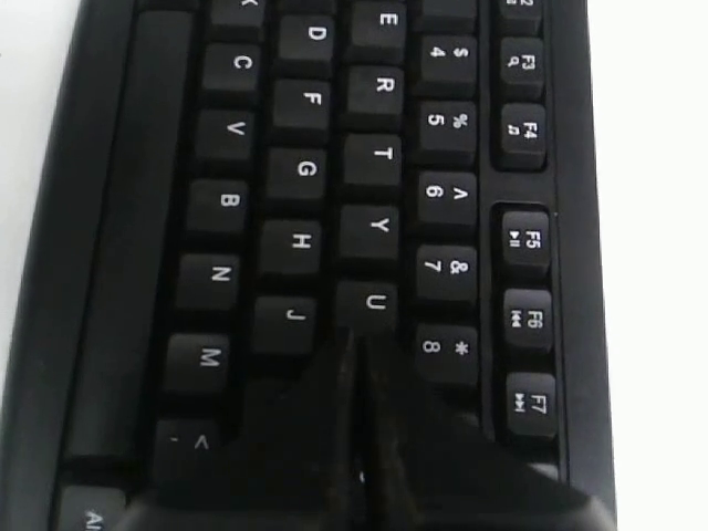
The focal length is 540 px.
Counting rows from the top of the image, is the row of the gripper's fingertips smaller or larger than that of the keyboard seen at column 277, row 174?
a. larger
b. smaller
a
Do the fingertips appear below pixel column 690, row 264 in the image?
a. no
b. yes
b
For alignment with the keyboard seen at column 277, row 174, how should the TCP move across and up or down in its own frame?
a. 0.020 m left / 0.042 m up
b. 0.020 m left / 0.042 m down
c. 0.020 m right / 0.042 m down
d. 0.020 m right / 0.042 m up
a
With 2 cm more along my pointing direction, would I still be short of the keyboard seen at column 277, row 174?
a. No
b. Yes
b
